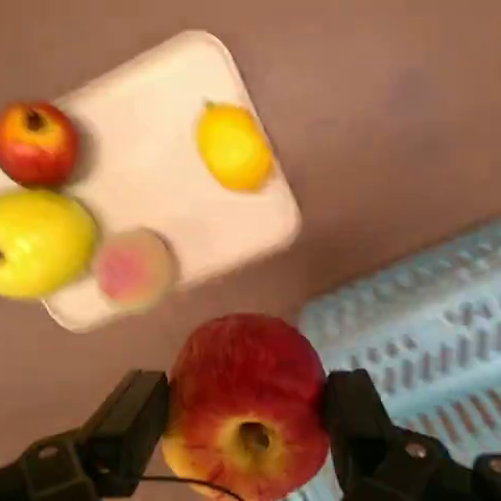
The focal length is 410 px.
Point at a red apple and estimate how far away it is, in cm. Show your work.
Pixel: (245, 396)
Edge pixels: (170, 397), (321, 415)
Size in the image = sqrt((321 - 170)**2 + (415 - 397)**2) = 152 px
True size ~ 5.0 cm
Depth = focal length * true size / size in the image = 410 * 5.0 / 152 = 13.5 cm
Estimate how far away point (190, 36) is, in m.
0.378
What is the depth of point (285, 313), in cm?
45.1
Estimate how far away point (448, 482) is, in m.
0.086
